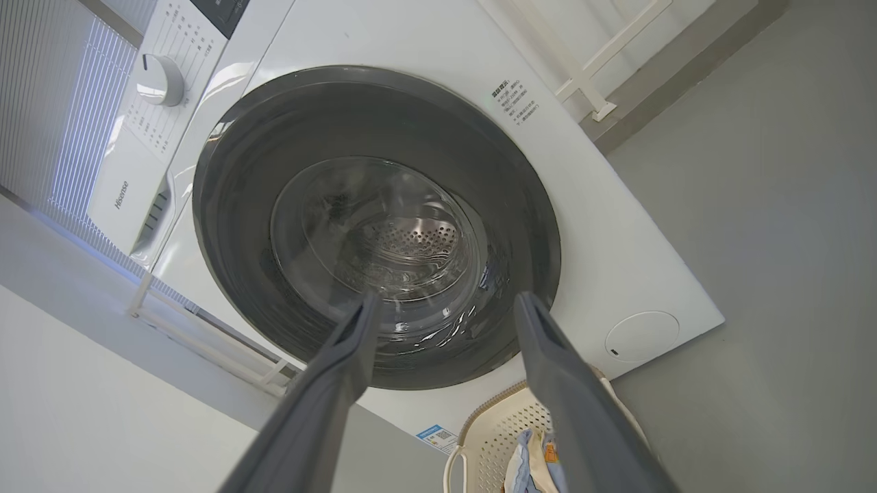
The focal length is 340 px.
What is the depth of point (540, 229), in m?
0.38
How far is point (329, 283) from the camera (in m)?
0.54
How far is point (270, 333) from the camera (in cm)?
52.0
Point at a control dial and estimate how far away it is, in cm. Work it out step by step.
Position in the image: (160, 79)
Edge pixels: (156, 105), (163, 55)
Span in the image = √((163 - 156)² + (105 - 55)²) = 50 px
Physical span ≈ 5.4 cm
Depth = focal length · physical span / span in the image = 340 · 5.4 / 50 = 36.7 cm
